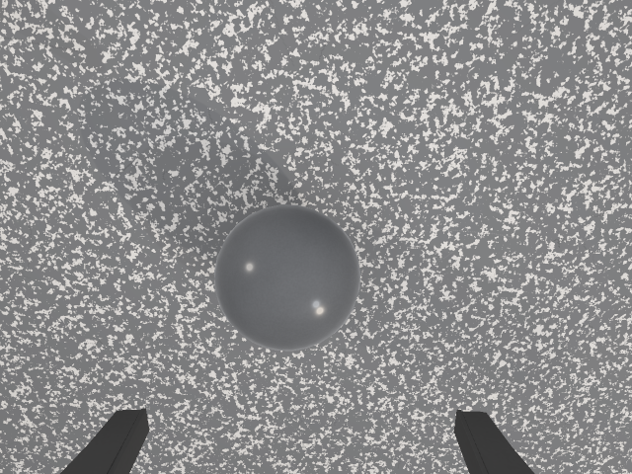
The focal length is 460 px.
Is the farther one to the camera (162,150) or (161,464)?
(161,464)

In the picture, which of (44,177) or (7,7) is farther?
(44,177)

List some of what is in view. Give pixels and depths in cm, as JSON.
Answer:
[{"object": "ball", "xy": [287, 277], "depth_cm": 16.3}]

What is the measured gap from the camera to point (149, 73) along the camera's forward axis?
0.194 meters

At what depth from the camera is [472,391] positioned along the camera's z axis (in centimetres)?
25.2

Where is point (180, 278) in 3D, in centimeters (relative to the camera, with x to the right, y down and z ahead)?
(-6.6, 2.1, 22.5)

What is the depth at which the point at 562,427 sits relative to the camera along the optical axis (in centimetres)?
26.1

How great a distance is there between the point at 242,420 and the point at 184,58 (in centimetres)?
18.6

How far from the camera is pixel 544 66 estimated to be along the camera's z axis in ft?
0.648

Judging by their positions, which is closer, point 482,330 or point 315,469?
point 482,330

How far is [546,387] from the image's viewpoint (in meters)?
0.252

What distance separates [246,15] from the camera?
188 millimetres

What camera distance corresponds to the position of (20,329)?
23.2cm

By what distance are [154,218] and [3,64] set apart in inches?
3.41

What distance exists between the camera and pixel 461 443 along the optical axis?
102 mm

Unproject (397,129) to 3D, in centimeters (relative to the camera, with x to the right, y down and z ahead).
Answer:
(3.6, -4.7, 20.5)

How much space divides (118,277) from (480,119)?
0.185 meters

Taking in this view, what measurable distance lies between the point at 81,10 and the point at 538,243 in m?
0.227
